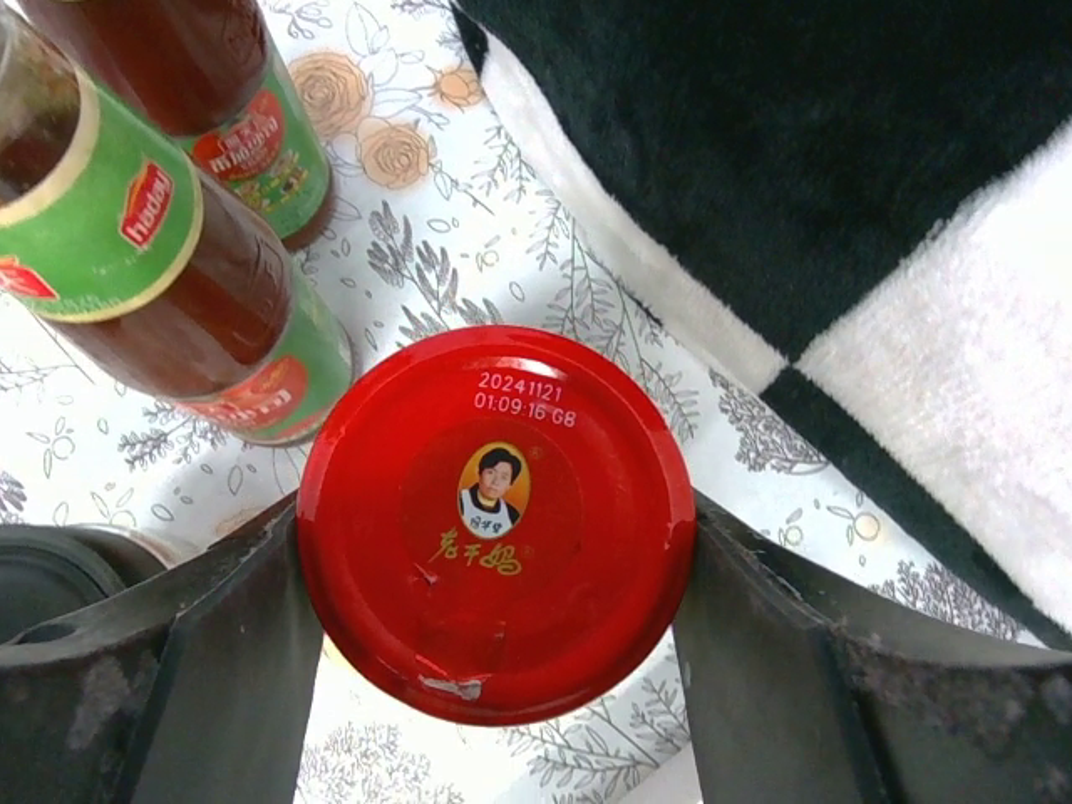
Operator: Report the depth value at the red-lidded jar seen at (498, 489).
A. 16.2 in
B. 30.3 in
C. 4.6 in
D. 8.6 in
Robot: C.
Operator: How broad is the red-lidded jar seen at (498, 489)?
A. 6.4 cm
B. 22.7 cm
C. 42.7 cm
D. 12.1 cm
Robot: A.
